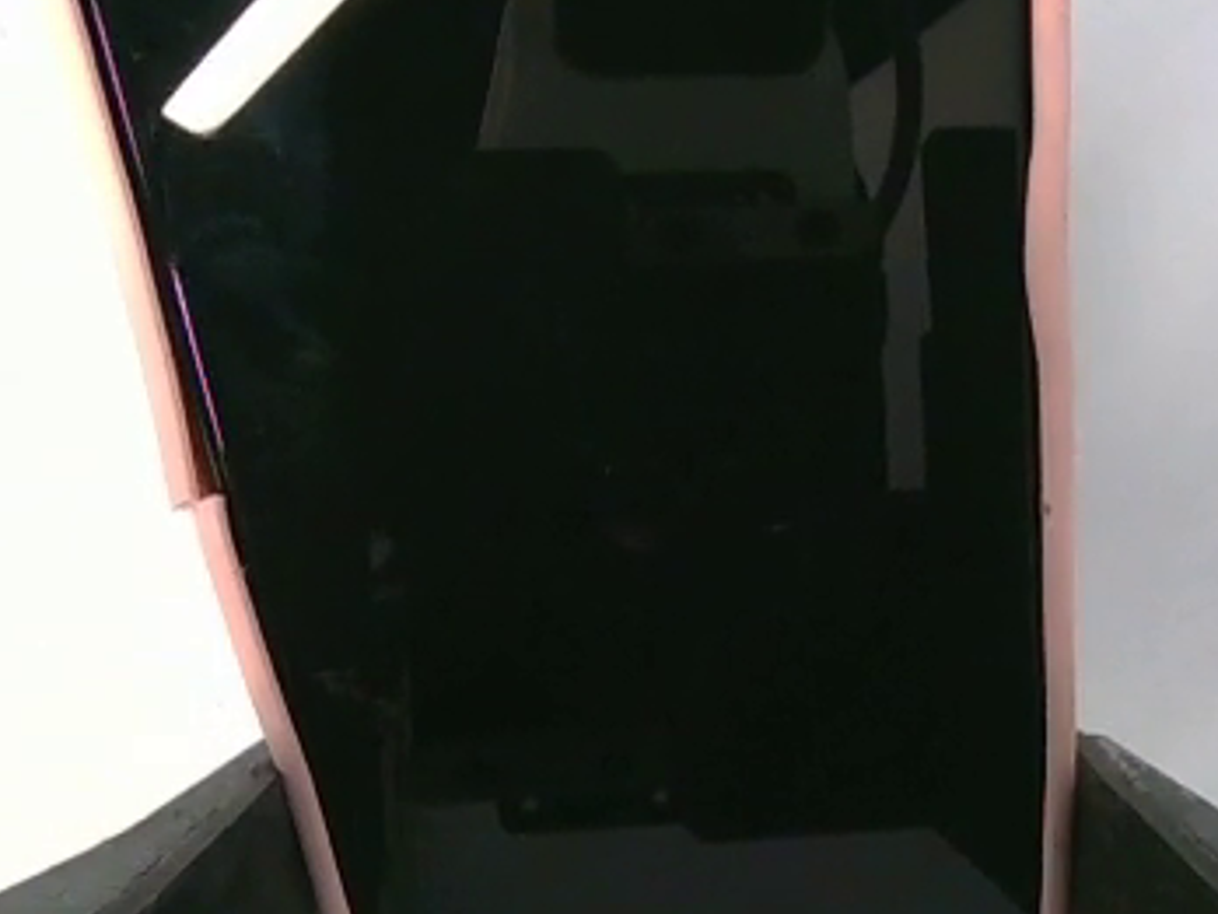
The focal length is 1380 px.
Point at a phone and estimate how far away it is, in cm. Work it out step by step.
Pixel: (596, 299)
Opposite edges: (165, 462), (1068, 455)
Size in pixels = sqrt((1068 - 165)^2 + (462 - 455)^2) = 903 px
True size ≈ 7.9 cm
Depth = focal length * true size / size in pixels = 1380 * 7.9 / 903 = 12.1 cm
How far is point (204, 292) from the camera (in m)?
0.111
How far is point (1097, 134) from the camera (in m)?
0.250
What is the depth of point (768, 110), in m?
0.110
